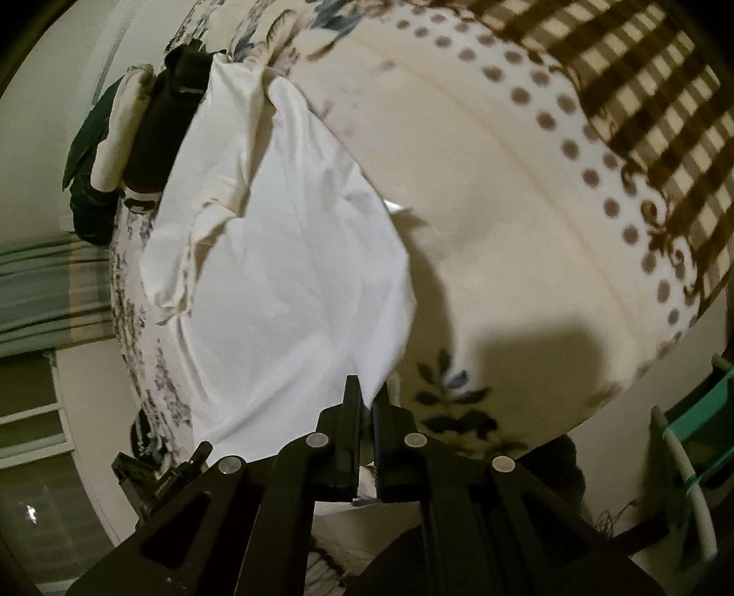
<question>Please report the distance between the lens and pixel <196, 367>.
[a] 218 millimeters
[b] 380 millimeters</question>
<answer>[b]</answer>
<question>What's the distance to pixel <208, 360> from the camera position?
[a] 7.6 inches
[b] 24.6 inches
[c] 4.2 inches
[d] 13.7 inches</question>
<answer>[d]</answer>
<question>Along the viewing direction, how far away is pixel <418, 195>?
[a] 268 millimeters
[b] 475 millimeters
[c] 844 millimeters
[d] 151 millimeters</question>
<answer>[d]</answer>
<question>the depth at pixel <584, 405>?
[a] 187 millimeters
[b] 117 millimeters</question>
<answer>[b]</answer>
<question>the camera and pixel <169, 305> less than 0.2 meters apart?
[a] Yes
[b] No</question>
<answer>[b]</answer>
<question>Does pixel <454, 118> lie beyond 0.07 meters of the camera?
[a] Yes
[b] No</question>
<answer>[a]</answer>
